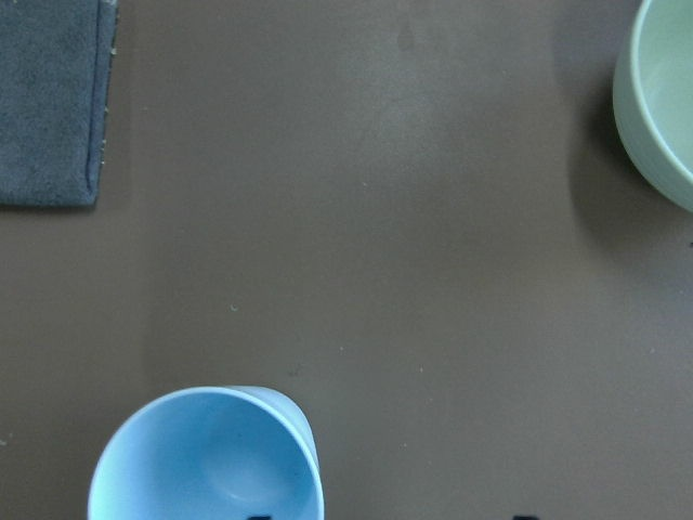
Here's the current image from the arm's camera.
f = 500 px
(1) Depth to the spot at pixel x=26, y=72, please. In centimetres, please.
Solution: It's 25.9 cm away.
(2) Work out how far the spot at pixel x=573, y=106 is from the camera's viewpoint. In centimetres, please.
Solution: Around 26.4 cm.
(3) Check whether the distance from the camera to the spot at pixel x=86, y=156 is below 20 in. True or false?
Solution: true
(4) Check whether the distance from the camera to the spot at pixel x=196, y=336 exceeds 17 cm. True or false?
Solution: true
